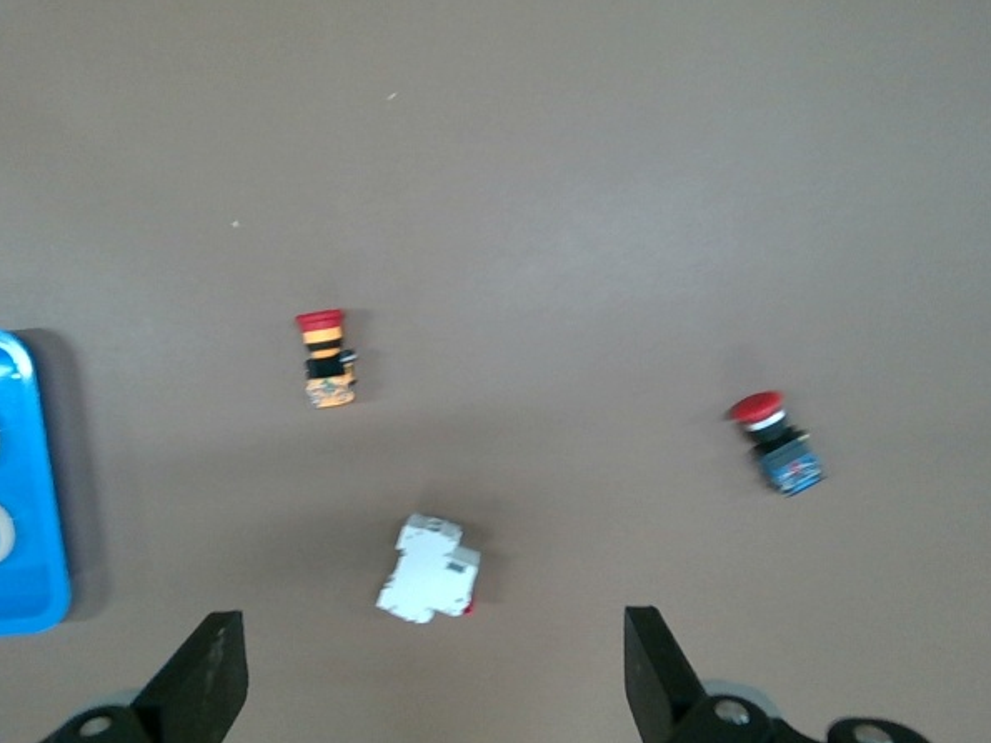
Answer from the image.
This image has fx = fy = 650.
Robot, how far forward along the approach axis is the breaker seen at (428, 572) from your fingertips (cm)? ~34.3 centimeters
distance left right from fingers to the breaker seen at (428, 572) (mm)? 24 millimeters left
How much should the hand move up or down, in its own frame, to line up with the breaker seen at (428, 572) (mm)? 131 millimeters down
